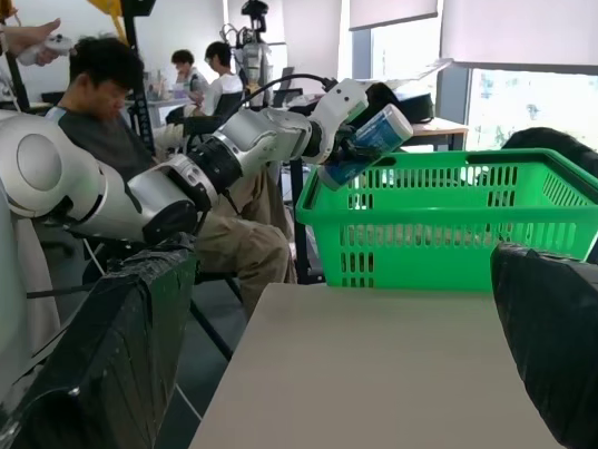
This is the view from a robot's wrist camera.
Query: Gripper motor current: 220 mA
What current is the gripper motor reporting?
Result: The gripper motor is reporting 220 mA.
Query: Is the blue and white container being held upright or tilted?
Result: Tilted
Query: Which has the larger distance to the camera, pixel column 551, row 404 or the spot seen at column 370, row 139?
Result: spot seen at column 370, row 139
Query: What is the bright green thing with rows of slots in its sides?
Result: It is a plastic shopping basket.
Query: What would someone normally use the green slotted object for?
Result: It is normally used for carrying items, such as groceries while shopping.
